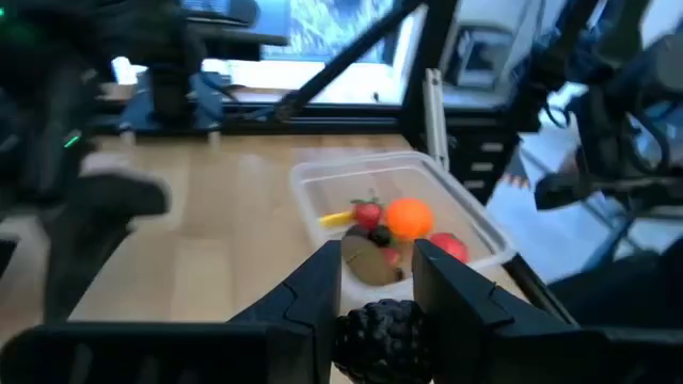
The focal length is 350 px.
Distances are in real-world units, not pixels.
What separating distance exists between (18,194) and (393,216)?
29.7 cm

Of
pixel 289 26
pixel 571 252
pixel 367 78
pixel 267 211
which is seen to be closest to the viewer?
pixel 267 211

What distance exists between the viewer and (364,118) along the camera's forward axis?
0.558 metres

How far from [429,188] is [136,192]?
0.342 metres

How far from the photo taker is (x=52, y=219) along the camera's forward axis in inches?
8.83

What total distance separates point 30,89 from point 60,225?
0.094 meters

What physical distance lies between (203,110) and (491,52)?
287.8cm

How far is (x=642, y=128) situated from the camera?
1.417 ft

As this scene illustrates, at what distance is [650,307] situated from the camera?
0.700 meters

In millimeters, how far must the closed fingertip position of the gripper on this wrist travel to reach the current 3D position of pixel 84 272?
233

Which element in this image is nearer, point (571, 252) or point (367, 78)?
point (571, 252)

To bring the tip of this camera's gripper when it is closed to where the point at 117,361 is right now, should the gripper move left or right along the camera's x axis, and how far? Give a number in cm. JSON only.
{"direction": "left", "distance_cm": 3.4}

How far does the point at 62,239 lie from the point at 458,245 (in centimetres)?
30.6

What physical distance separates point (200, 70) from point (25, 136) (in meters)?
0.252

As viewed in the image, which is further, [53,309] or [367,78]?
[367,78]

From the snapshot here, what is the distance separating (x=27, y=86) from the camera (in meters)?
0.227

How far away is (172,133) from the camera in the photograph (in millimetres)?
460

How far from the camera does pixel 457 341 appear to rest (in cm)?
6.9

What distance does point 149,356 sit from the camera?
0.035 meters

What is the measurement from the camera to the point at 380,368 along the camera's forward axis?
0.078 metres

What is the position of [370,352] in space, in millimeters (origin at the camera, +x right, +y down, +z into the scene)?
(6, 37, 80)

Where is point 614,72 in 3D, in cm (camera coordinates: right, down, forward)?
(35.0, -16.0, 44.4)

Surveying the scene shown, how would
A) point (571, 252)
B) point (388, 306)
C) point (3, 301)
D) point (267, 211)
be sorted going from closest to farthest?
1. point (388, 306)
2. point (3, 301)
3. point (267, 211)
4. point (571, 252)

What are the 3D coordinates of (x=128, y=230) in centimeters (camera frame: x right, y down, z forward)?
(-16.5, 2.7, 26.2)

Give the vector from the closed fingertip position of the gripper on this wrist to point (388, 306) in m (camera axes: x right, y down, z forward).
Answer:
(0.001, 0.010, -0.020)

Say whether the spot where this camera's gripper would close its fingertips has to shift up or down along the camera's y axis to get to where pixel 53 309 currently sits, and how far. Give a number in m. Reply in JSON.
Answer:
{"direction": "down", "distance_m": 0.056}

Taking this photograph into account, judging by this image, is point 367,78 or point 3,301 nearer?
point 3,301
